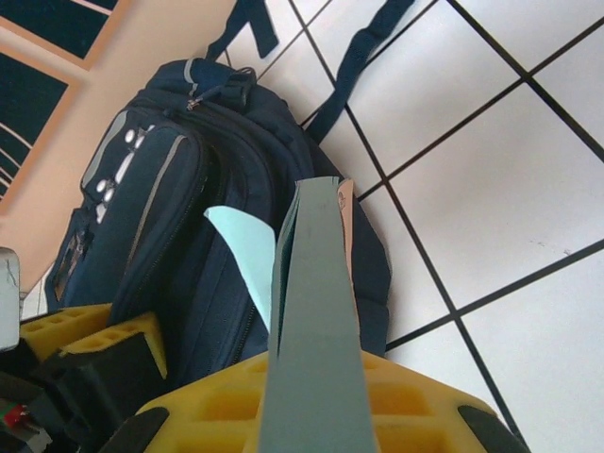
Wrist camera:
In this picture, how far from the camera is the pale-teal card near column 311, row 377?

I'd estimate 5.5 cm.

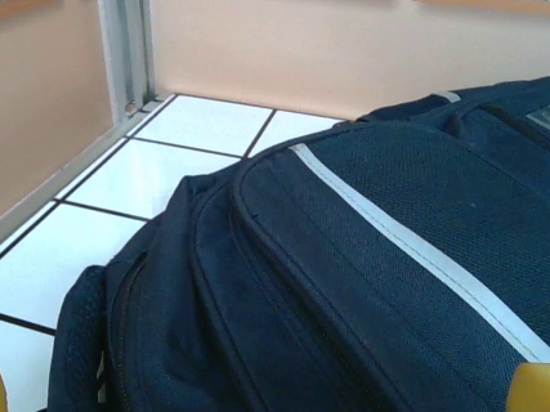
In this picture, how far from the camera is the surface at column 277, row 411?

I'd estimate 16.9 cm.

